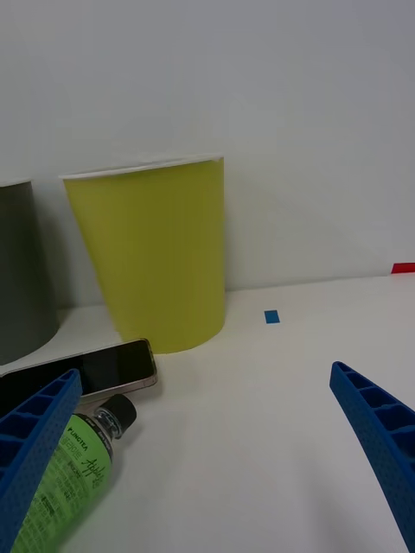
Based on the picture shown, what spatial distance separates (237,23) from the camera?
447 mm

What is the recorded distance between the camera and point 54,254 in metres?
0.57

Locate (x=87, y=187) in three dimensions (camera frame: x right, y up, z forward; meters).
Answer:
(-0.122, 0.092, 0.348)

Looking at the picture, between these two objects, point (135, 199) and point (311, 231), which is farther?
point (311, 231)

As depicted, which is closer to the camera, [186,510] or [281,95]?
[186,510]

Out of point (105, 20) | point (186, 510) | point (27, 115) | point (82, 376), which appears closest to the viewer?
point (186, 510)

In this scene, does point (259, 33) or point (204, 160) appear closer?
point (204, 160)

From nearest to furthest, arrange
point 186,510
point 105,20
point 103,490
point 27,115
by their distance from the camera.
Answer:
point 186,510
point 103,490
point 105,20
point 27,115

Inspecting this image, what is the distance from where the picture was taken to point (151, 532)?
23.0 cm

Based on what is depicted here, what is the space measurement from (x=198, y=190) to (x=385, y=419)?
300 mm

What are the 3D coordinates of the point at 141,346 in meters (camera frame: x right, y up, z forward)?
(-0.073, -0.079, 0.383)

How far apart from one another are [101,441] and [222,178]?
308 millimetres

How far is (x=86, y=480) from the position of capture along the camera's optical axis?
0.23m

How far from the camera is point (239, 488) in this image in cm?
25.2

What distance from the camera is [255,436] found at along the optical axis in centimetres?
29.6

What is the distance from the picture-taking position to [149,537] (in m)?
0.23

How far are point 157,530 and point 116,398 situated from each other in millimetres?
103

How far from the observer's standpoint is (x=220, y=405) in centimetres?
33.7

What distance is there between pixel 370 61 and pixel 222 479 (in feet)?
1.77

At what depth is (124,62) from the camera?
466 millimetres

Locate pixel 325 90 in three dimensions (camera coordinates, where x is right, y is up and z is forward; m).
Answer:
(0.169, 0.266, 0.477)

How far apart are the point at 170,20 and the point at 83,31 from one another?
11.9cm

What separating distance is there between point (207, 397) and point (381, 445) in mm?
267
